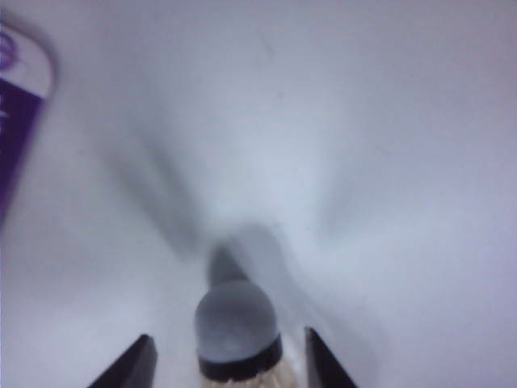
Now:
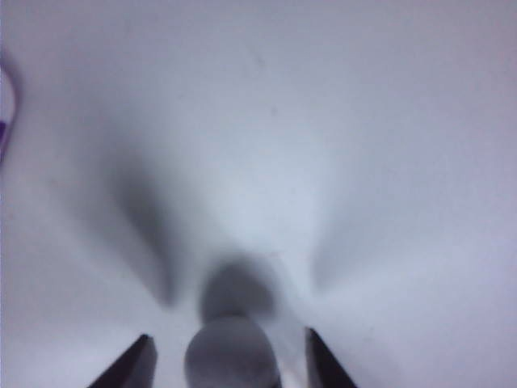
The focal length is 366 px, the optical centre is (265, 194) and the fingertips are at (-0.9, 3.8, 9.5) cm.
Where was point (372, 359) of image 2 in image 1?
[364, 326]
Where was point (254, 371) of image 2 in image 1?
[258, 325]
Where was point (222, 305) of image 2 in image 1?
[229, 271]
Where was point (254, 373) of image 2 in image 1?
[259, 327]
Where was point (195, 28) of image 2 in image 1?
[212, 20]
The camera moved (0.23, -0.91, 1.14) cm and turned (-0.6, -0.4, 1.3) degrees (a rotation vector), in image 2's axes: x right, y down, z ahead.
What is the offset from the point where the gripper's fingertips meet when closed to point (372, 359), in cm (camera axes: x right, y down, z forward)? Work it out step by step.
Same point in image 1: (364, 326)
Lens distortion: small
Corrected for the turn = (364, 326) rotated by (0.6, 0.4, -1.3) degrees = (369, 320)
Disparity in y = 320 - 359 = -39 px
Pixels from centre = 320 - 194 = 126 px
Depth = (focal length * move down - pixels from centre * move ahead) / disparity = (366 * (-0.91) - 126 * 1.14) / (-39) = (-333.06 - 143.64) / (-39) = -476.7 / (-39) = 12.2 cm
Right of the camera = (x - centre x) * depth / focal length = (372 - 265) * 12.2 / 366 = 3.6 cm
Down from the camera = (y - centre y) * depth / focal length = (359 - 194) * 12.2 / 366 = 5.5 cm
Offset = (right, down, depth) - fingertips = (3.6, 5.5, 12.2) - (-0.9, 3.8, 9.5) = (4.5, 1.7, 2.7) cm
Would closing now pinch that exact spot? no
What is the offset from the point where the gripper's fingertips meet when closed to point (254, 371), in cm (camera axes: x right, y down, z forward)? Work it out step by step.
Same point in image 1: (258, 325)
Lens distortion: small
Corrected for the turn = (258, 325) rotated by (0.6, 0.4, -1.3) degrees = (263, 321)
Disparity in y = 321 - 371 = -50 px
Pixels from centre = 321 - 194 = 127 px
Depth = (focal length * move down - pixels from centre * move ahead) / disparity = (366 * (-0.91) - 127 * 1.14) / (-50) = (-333.06 - 144.78) / (-50) = -477.84 / (-50) = 9.6 cm
Right of the camera = (x - centre x) * depth / focal length = (254 - 265) * 9.6 / 366 = -0.3 cm
Down from the camera = (y - centre y) * depth / focal length = (371 - 194) * 9.6 / 366 = 4.6 cm
Offset = (right, down, depth) - fingertips = (-0.3, 4.6, 9.6) - (-0.9, 3.8, 9.5) = (0.6, 0.8, 0.1) cm
Would closing now pinch that exact spot? yes
